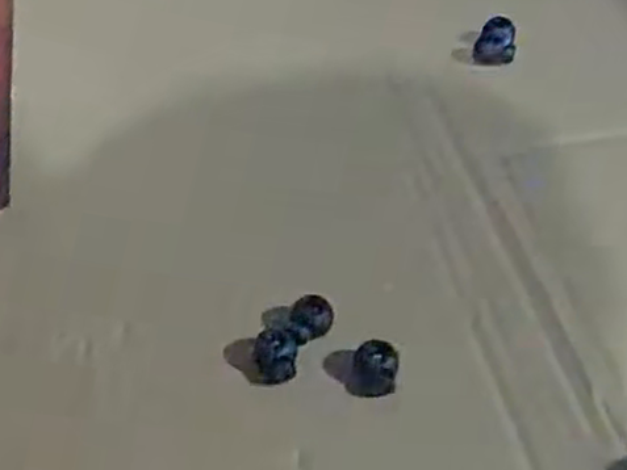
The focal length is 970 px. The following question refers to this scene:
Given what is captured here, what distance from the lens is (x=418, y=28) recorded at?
1.651 ft

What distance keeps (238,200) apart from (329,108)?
69mm

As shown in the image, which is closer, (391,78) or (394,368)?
(394,368)

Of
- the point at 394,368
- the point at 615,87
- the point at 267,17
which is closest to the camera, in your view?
the point at 394,368

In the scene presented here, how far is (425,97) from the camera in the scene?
48.0cm

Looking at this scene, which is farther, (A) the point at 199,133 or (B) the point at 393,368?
(A) the point at 199,133

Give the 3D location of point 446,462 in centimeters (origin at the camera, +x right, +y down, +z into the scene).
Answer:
(4.4, 7.5, 32.2)

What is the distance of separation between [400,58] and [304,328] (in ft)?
0.641

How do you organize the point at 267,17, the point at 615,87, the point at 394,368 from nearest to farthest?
the point at 394,368, the point at 615,87, the point at 267,17

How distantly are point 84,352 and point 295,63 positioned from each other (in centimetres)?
20.9

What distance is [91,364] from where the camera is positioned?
348 mm

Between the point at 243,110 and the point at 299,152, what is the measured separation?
0.117 ft

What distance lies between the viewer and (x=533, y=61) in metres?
0.482

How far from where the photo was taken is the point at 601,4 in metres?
0.513

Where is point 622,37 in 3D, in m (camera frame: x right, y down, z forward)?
(0.155, -0.100, 0.496)

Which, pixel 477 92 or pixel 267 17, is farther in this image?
pixel 267 17

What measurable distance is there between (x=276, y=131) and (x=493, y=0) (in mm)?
136

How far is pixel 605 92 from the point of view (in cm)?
46.7

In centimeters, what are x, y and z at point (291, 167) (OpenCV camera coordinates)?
(-1.1, -3.3, 47.5)

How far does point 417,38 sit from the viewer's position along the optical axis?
1.640 feet

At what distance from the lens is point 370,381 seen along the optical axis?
33.9cm

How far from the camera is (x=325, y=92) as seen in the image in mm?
488

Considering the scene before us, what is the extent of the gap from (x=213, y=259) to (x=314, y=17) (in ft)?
0.528
